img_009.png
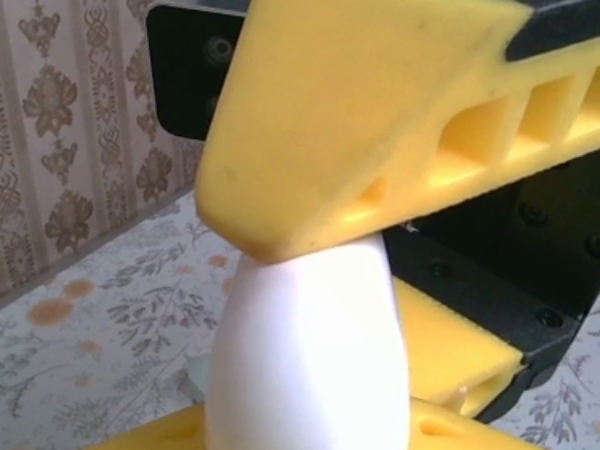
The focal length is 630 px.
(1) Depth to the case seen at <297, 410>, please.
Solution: Somewhere near 5.8 cm.
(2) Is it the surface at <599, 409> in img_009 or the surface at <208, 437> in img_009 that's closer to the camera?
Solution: It looks like the surface at <208, 437> in img_009 is nearer.
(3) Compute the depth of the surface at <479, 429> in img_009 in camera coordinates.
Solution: Estimated at 7.6 cm.
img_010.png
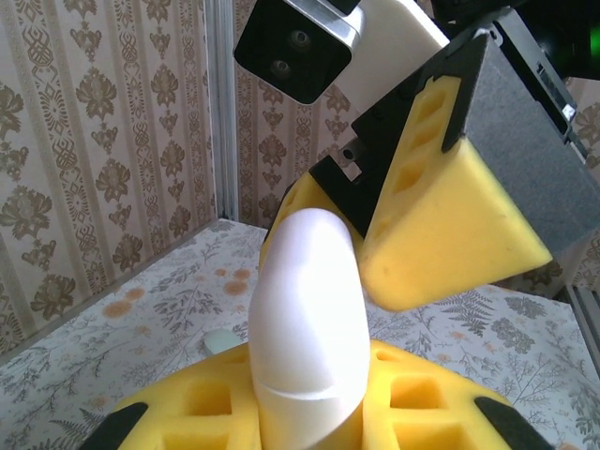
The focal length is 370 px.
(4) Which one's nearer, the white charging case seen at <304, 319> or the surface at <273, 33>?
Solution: That would be the white charging case seen at <304, 319>.
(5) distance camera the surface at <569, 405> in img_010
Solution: Depth: 43.8 cm.
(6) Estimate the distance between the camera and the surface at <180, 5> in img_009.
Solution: 15.6 cm from the camera.
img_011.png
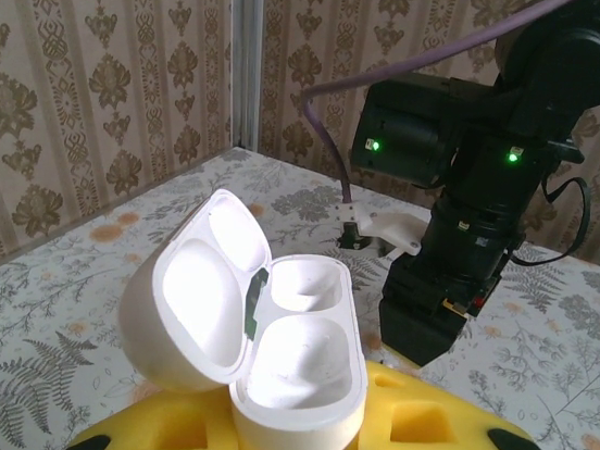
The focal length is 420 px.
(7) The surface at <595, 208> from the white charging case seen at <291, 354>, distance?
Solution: Close to 69.3 cm.
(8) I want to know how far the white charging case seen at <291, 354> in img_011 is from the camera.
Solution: The depth is 7.2 cm.
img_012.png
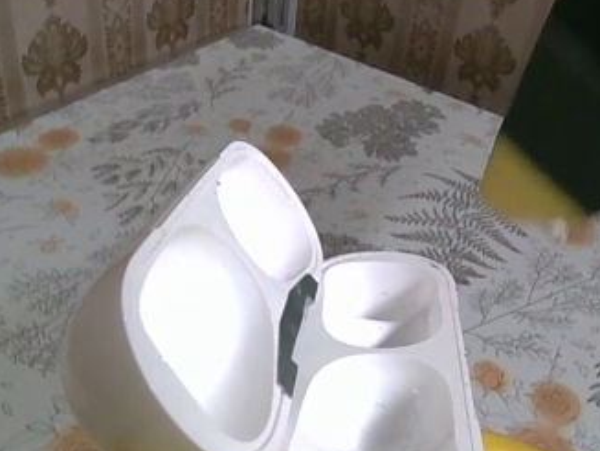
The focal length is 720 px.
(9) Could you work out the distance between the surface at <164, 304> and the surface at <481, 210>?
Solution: It's about 49.8 cm.
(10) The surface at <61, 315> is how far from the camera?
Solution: About 41.7 cm.
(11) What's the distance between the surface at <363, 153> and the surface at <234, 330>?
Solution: Roughly 52.3 cm.
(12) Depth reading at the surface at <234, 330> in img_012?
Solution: 7.3 cm, roughly.
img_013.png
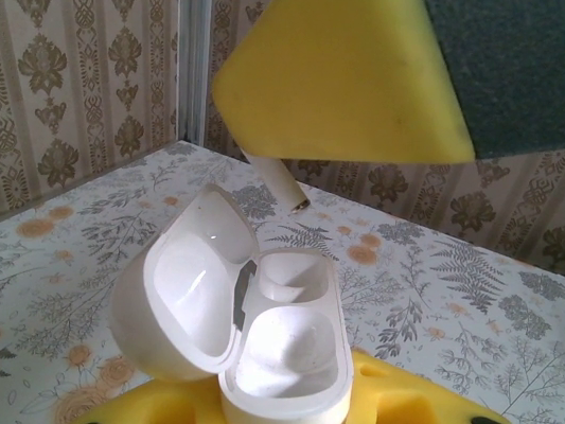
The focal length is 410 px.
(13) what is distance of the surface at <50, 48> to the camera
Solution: I'd estimate 52.1 cm.
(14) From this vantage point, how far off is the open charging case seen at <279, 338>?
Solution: Around 7.3 cm.
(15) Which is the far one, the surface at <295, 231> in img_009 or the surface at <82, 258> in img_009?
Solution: Looks like the surface at <82, 258> in img_009.
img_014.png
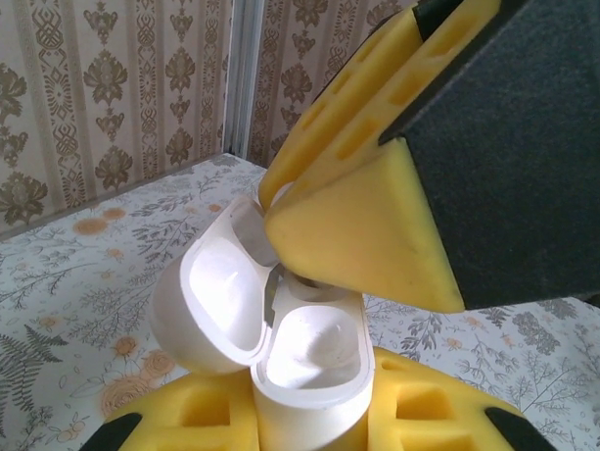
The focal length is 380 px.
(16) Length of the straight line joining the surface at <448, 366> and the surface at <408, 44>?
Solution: Straight line: 39.8 cm.
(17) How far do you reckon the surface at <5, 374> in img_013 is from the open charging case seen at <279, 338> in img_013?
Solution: Roughly 35.9 cm in a straight line.
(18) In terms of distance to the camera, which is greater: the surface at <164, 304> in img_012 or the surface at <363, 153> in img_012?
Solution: The surface at <363, 153> in img_012, by depth.
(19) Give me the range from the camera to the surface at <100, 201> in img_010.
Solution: The depth is 58.1 cm.
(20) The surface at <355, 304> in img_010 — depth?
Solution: Roughly 6.4 cm.
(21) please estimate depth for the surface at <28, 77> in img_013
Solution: Its depth is about 50.8 cm.
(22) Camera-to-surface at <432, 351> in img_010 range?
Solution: 50.7 cm.
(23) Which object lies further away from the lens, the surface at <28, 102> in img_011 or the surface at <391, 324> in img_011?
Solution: The farther one is the surface at <28, 102> in img_011.
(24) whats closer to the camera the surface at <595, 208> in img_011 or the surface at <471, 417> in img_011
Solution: That's the surface at <471, 417> in img_011.
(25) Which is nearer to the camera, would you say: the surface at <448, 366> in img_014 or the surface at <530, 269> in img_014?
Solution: Looks like the surface at <530, 269> in img_014.
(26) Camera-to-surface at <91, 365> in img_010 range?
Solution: That's 45.8 cm.
